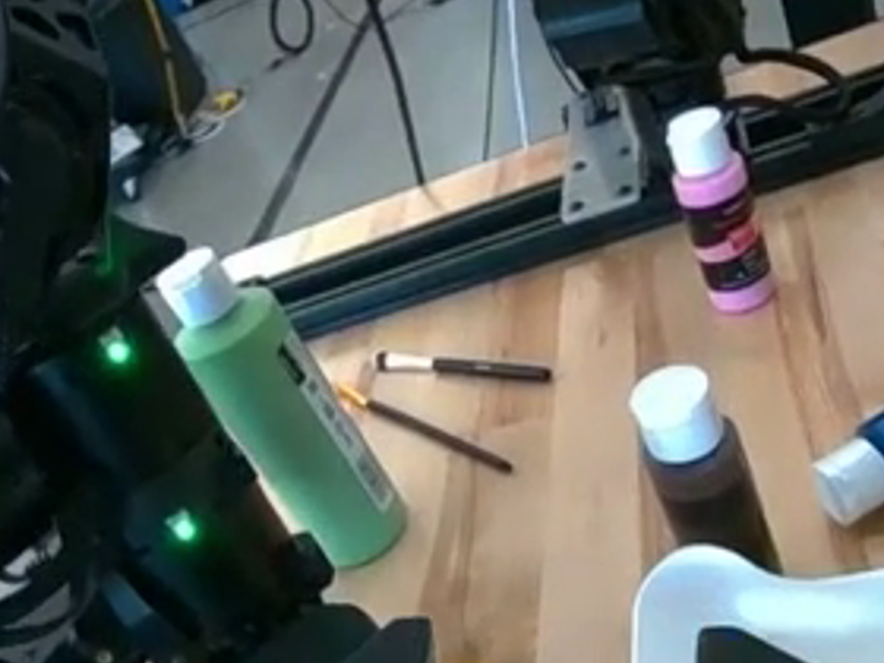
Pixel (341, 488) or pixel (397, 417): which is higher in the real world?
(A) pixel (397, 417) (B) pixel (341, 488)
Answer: B
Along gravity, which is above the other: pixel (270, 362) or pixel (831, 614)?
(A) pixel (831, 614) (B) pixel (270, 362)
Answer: B
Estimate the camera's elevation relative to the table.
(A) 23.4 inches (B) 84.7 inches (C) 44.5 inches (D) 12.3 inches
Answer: D
